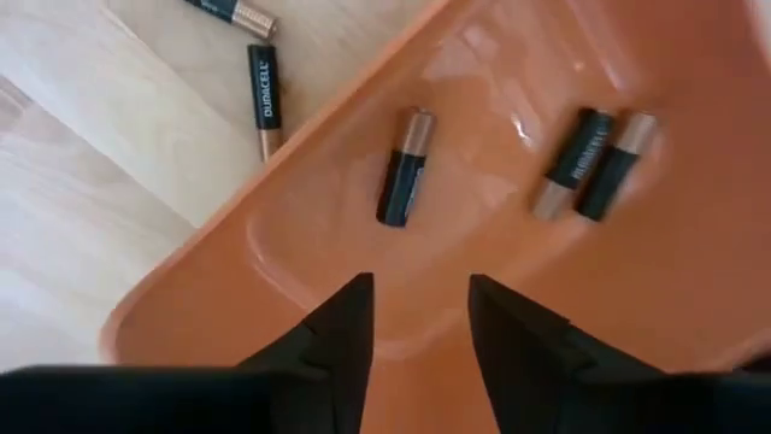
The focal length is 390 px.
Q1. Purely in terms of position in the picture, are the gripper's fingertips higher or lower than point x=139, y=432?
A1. In the picture, the gripper's fingertips appear higher than point x=139, y=432.

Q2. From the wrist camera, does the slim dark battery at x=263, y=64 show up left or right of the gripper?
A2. left

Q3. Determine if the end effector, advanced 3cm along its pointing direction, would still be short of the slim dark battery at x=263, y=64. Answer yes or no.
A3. yes

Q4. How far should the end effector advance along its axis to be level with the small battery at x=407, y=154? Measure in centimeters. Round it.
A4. About 6cm along the axis.

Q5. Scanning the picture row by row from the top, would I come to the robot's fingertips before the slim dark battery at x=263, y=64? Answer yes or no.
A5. No.

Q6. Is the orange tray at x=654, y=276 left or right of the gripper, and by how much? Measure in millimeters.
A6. I'd say 91mm to the right.

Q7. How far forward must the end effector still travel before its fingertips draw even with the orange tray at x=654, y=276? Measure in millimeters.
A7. 35mm from the fingertips.

